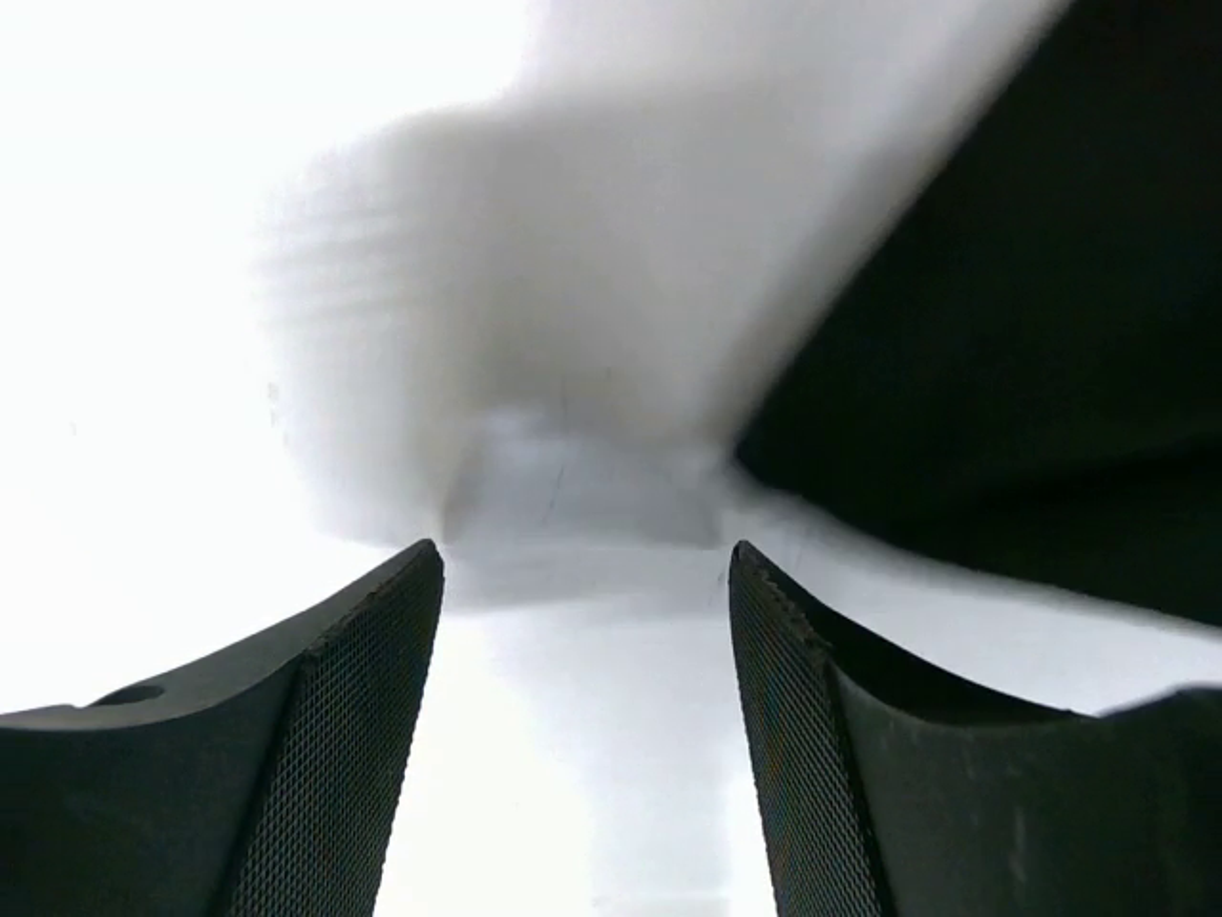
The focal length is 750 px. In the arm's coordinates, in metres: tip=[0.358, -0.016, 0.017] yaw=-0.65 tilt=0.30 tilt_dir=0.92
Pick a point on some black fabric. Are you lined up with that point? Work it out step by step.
Black fabric: at (999, 405)
Spot straight below the gripper: (582, 525)
Gap right in the picture ≈ 0.077 m
Gap up in the picture ≈ 0.031 m
Picture right, in the arm's axes = (cos(yaw), sin(yaw)) = (cos(-0.65), sin(-0.65)) = (0.796, -0.605)
Picture up, in the arm's axes = (-sin(yaw), cos(yaw)) = (0.605, 0.796)
Move = gap right × picture right + gap up × picture up = 0.077 × (0.796, -0.605) + 0.031 × (0.605, 0.796) = (0.080, -0.022) m
New position = tip + move = (0.358, -0.016) + (0.080, -0.022) = (0.438, -0.038) m
Distance to move = √(0.080² + (-0.022)²) = 0.083 m
Lined up (within 0.02 m)? 0.083 ≥ 0.02, so no
